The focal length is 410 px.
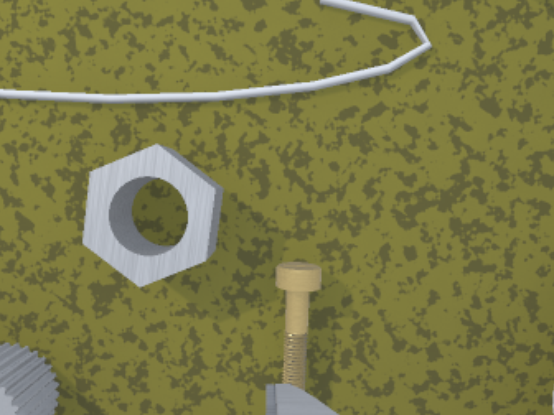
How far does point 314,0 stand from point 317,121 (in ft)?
0.133

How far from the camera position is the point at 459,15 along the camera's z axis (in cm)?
14.1

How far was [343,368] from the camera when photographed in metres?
0.148

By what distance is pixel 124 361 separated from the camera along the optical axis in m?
0.147

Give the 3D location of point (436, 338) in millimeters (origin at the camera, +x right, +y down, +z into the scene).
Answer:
(57, 47, 147)

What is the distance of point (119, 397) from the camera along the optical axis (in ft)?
0.485

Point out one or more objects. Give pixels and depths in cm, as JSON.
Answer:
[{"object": "bolt", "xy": [297, 315], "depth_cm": 13.5}, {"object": "gear", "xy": [10, 409], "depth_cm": 12.5}, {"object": "nut", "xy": [121, 229], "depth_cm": 13.1}]

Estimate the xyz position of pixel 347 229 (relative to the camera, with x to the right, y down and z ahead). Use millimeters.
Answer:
(24, 8, 145)

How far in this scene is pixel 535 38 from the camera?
0.466 feet

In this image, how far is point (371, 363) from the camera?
148 millimetres

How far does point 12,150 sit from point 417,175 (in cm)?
14.3

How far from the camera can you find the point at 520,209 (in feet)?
0.476

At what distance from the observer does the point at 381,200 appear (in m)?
0.145
